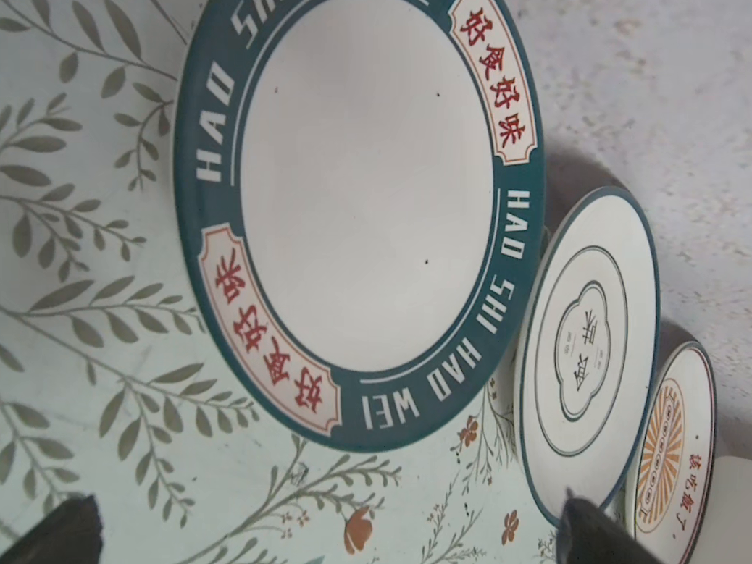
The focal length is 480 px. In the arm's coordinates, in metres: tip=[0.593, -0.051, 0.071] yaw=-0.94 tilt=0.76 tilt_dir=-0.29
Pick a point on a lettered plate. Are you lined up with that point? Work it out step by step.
Lettered plate: at (364, 171)
Where the gripper would land, going straight down: (185, 420)
Error right in the picture ≈ 0.068 m
Error up in the picture ≈ 0.075 m
Picture right, in the arm's axes = (cos(yaw), sin(yaw)) = (cos(-0.94), sin(-0.94)) = (0.590, -0.808)
Picture up, in the arm's axes = (-sin(yaw), cos(yaw)) = (0.808, 0.590)
Move = error right × picture right + error up × picture up = 0.068 × (0.590, -0.808) + 0.075 × (0.808, 0.590) = (0.101, -0.011) m
Goal = tip + move = (0.593, -0.051) + (0.101, -0.011) = (0.694, -0.062) m
Length of the move = √(0.101² + (-0.011)²) = 0.102 m
Lined up (within 0.02 m)? 0.102 ≥ 0.02, so no
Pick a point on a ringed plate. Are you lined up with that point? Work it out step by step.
Ringed plate: at (587, 343)
Where the gripper would land, going straight down: (185, 420)
Error right in the picture ≈ 0.247 m
Error up in the picture ≈ -0.011 m (measured parallel to the ground, though from here the point appears above the landing spot)
Picture right, in the arm's axes = (cos(yaw), sin(yaw)) = (cos(-0.94), sin(-0.94)) = (0.590, -0.808)
Picture up, in the arm's axes = (-sin(yaw), cos(yaw)) = (0.808, 0.590)
Move = error right × picture right + error up × picture up = 0.247 × (0.590, -0.808) + (-0.011) × (0.808, 0.590) = (0.137, -0.206) m
Goal = tip + move = (0.593, -0.051) + (0.137, -0.206) = (0.730, -0.257) m
Length of the move = √(0.137² + (-0.206)²) = 0.247 m
Lined up (within 0.02 m)? 0.247 ≥ 0.02, so no
